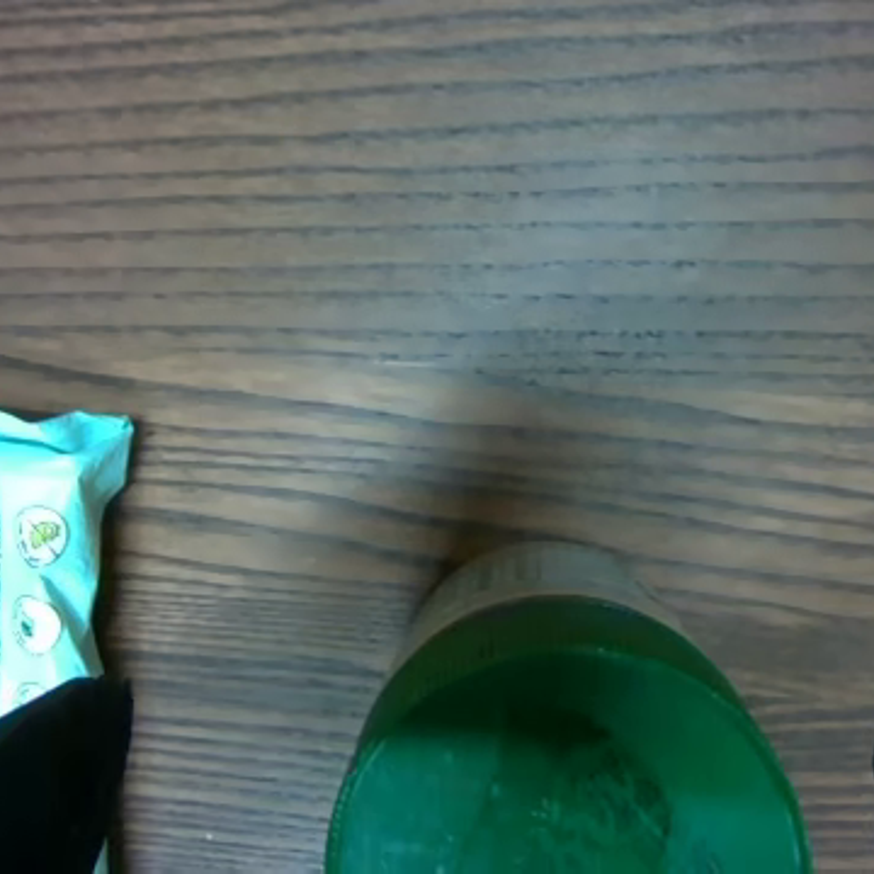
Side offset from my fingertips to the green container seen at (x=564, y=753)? 7 millimetres to the right to line up with the green container.
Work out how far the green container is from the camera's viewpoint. Roughly 94 millimetres from the viewpoint.
